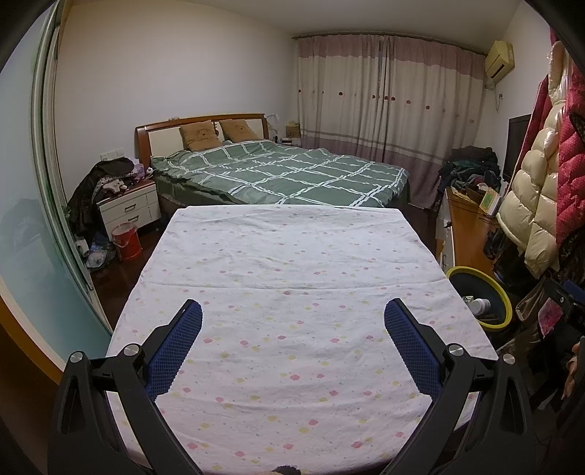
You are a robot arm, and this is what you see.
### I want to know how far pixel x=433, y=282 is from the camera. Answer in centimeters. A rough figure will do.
Roughly 38 centimeters from the viewpoint.

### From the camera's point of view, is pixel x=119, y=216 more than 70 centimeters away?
yes

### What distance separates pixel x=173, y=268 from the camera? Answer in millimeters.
Estimated at 392 millimeters.

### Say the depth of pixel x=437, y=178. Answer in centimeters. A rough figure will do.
250 centimeters, roughly.

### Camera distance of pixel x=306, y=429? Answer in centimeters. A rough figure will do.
Pixel x=306, y=429 sits about 17 centimeters away.

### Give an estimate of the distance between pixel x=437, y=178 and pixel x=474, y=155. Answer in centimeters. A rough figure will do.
Around 75 centimeters.

